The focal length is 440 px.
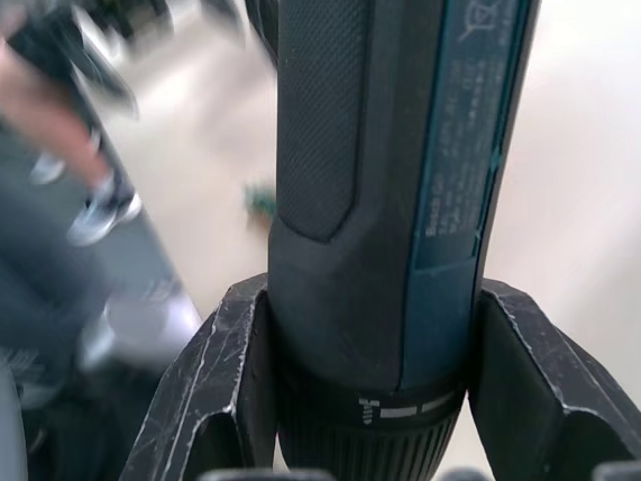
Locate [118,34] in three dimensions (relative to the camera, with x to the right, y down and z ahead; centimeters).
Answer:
(-13.1, -13.4, 28.8)

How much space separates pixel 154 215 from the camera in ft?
1.107

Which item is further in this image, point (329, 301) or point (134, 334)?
point (134, 334)

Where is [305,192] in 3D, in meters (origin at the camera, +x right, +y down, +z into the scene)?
(-0.002, -0.007, 0.063)

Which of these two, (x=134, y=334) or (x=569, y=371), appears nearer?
(x=569, y=371)

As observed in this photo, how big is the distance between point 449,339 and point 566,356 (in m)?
0.017

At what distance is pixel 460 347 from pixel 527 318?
0.038ft

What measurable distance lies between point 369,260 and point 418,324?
0.043ft

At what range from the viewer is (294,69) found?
0.061 metres

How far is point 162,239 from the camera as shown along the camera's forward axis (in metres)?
0.324

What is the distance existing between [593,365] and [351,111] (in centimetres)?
4.9

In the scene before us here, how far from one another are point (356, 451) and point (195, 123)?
31.9 cm

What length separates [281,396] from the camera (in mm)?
80

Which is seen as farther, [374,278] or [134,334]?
[134,334]

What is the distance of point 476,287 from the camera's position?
0.228 feet

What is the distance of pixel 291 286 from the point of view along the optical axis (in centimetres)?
7.0

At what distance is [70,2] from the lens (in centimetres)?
25.6

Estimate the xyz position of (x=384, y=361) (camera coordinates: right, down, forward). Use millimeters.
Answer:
(10, 18, 67)

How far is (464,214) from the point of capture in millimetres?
61

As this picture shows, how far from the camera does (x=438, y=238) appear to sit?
0.061m

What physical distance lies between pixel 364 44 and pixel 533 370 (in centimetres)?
4.9
